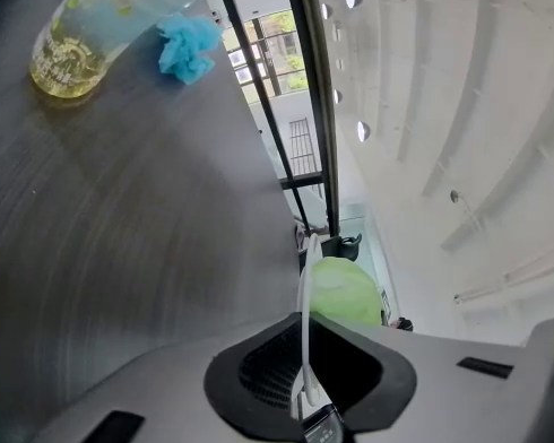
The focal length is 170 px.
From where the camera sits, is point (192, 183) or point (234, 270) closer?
point (192, 183)

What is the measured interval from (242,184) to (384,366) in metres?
0.376

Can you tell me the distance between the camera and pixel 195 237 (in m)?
0.213

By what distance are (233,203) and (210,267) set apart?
13.5 cm

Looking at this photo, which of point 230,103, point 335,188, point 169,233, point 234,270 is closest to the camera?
point 169,233

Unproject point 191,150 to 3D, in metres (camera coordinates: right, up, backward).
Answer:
(-0.122, 0.099, -0.228)

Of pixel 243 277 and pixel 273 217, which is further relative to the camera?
pixel 273 217

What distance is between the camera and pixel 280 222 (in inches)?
25.50

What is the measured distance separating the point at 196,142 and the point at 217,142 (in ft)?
0.209

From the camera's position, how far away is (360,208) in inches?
162.08

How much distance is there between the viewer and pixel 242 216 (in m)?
0.351

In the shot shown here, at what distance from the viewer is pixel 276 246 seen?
21.45 inches

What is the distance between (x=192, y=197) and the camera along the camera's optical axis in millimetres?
222

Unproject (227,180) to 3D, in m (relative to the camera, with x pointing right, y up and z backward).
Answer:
(-0.092, 0.077, -0.316)

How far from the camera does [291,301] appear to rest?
58.3 centimetres

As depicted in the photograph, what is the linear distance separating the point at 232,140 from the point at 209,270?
27.0 cm

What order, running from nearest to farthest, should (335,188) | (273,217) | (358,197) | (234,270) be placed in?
(234,270) < (273,217) < (335,188) < (358,197)

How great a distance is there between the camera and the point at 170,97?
0.609 ft

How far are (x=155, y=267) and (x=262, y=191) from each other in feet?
1.256

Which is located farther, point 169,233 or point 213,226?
point 213,226

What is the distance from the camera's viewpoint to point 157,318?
13.2 centimetres

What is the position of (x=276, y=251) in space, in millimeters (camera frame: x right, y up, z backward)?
(-3, -95, -537)
